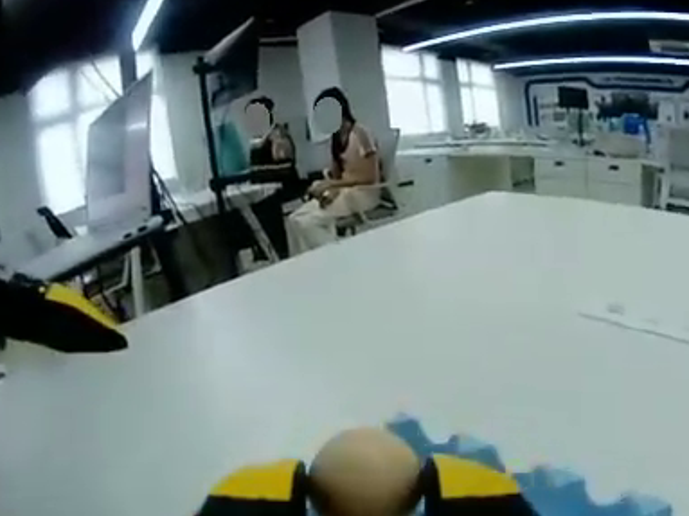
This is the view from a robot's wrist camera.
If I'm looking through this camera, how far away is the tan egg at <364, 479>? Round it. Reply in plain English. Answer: The tan egg at <364, 479> sits 10 cm from the camera.
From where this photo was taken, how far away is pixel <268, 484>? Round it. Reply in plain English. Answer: The camera is separated from pixel <268, 484> by 8 cm.
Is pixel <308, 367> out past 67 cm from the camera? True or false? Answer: false
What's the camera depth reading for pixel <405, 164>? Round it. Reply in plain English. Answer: In camera coordinates, pixel <405, 164> has a depth of 331 cm.
